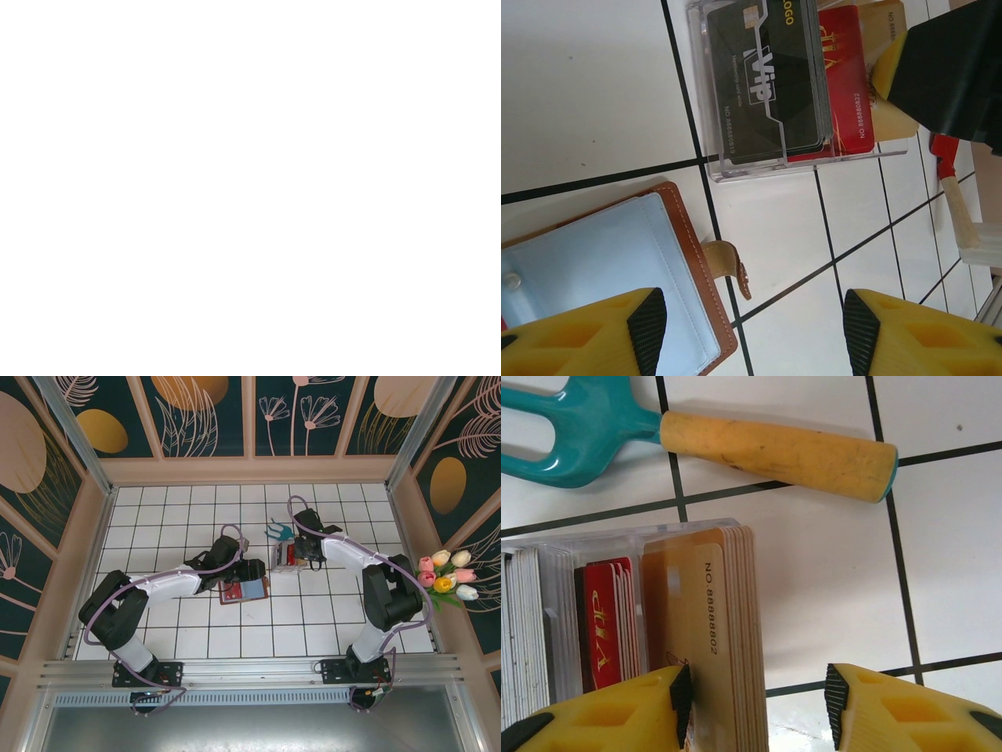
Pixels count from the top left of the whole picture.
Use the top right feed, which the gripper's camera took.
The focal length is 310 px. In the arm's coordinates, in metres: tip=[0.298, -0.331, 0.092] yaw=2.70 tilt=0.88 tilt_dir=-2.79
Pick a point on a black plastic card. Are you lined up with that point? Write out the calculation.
Black plastic card: at (767, 78)
Going straight down, the gripper lands at: (656, 274)
Offset right in the image ≈ 0.051 m
Offset up in the image ≈ 0.106 m
Image right, in the arm's axes = (cos(yaw), sin(yaw)) = (cos(2.70), sin(2.70)) = (-0.904, 0.427)
Image up, in the arm's axes = (-sin(yaw), cos(yaw)) = (-0.427, -0.904)
Move = offset right × image right + offset up × image up = 0.051 × (-0.904, 0.427) + 0.106 × (-0.427, -0.904) = (-0.091, -0.074) m
Goal = tip + move = (0.298, -0.331) + (-0.091, -0.074) = (0.207, -0.405) m
Distance to move = √((-0.091)² + (-0.074)²) = 0.117 m
Lined up (within 0.02 m)? 0.117 ≥ 0.02, so no
